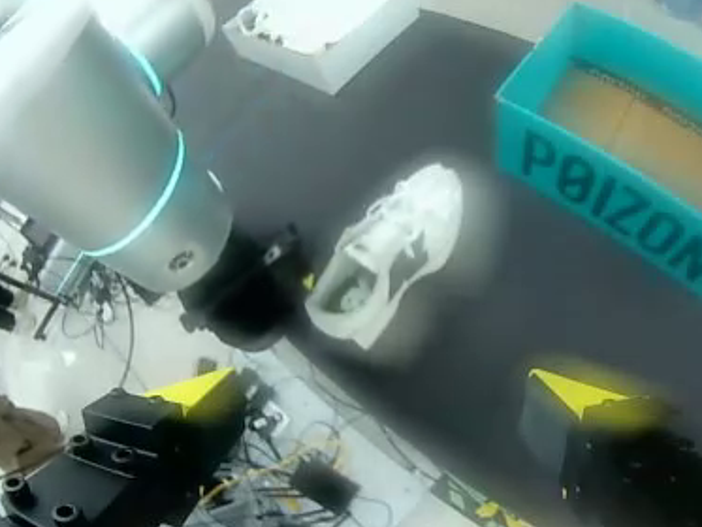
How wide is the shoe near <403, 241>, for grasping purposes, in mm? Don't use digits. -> one hundred nine millimetres
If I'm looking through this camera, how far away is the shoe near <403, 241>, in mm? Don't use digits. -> five hundred eight millimetres
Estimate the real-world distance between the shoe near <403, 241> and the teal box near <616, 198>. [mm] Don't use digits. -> two hundred eighty-three millimetres
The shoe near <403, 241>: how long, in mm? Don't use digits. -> two hundred seventy-nine millimetres
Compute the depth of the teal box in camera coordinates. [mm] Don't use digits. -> four hundred forty-four millimetres
